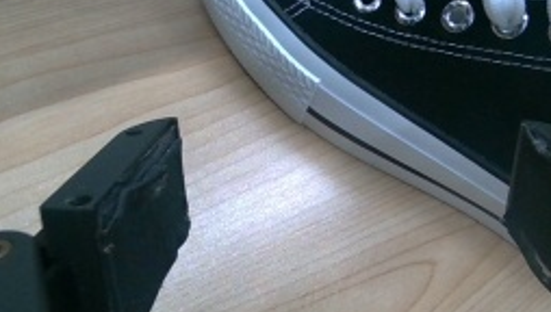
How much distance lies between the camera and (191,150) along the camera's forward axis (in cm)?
17.4

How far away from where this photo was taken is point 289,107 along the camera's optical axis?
180 millimetres

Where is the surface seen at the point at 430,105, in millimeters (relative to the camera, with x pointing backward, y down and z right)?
(-153, -17, 52)

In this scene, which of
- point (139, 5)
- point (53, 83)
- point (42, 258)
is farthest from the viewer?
point (139, 5)

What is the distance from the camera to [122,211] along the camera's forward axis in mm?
78

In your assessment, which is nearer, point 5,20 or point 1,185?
point 1,185

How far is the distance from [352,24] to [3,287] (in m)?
0.129

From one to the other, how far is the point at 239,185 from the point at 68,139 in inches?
2.39

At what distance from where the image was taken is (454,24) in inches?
5.63

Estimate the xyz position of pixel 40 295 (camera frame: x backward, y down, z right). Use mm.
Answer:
(-64, 18, -30)

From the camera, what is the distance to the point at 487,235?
17.4cm

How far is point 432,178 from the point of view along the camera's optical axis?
16.5 cm

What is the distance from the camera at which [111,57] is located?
7.43 inches

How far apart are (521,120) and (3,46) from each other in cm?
18.5

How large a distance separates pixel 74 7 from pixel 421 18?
13.8cm

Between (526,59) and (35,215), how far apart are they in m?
0.160

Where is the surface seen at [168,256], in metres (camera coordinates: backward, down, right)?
(-0.097, 0.020, -0.021)

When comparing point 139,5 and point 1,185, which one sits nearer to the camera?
point 1,185

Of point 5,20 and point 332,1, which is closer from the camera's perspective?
point 332,1

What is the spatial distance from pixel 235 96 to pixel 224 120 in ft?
0.040

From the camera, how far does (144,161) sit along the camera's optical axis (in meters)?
0.089

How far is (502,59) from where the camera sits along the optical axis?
0.139 m

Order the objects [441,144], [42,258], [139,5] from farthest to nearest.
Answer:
[139,5] > [441,144] > [42,258]
